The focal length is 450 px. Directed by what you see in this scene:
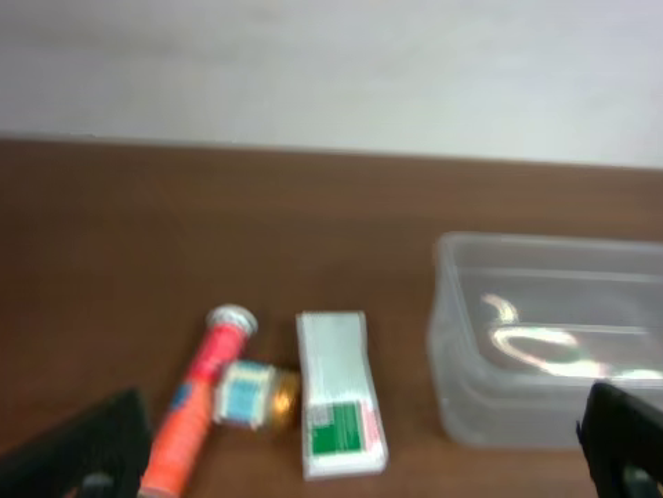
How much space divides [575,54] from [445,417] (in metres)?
0.485

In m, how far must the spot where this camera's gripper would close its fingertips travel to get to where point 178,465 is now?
0.228

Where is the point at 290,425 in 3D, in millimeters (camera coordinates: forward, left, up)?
(316, 28, -123)

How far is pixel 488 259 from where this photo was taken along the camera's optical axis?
336 mm

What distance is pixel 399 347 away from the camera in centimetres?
37.7

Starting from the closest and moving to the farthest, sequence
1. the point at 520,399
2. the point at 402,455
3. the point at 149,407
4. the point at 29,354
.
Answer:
1. the point at 520,399
2. the point at 402,455
3. the point at 149,407
4. the point at 29,354

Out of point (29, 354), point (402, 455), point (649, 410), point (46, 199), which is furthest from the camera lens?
point (46, 199)

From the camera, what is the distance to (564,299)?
0.375 metres

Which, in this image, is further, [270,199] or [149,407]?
[270,199]

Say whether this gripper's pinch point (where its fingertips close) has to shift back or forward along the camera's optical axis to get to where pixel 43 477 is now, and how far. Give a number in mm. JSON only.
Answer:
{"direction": "back", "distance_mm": 26}

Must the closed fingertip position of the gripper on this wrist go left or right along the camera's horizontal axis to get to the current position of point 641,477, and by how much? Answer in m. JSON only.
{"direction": "right", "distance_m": 0.047}

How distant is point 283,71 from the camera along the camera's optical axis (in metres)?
0.558

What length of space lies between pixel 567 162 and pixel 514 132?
10.7 centimetres

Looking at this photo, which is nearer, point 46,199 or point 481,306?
point 481,306

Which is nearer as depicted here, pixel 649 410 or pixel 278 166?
pixel 649 410

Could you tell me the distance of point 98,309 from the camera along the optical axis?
0.396 metres

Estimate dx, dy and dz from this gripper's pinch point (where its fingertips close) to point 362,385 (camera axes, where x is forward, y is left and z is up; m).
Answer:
(0.220, -0.015, -0.062)

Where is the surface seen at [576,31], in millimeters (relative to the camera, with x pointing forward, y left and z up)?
(522, -301, 267)

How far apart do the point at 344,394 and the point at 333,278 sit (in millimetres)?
147

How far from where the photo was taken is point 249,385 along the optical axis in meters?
0.303

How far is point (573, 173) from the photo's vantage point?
24.45 inches

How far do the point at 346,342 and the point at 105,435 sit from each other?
0.270 meters

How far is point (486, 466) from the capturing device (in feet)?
0.990

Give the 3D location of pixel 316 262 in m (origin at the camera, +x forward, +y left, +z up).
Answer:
(0.454, 0.013, -0.013)

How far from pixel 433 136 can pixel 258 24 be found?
26.2 centimetres

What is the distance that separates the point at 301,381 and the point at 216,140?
387 millimetres

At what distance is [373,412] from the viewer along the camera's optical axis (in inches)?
11.80
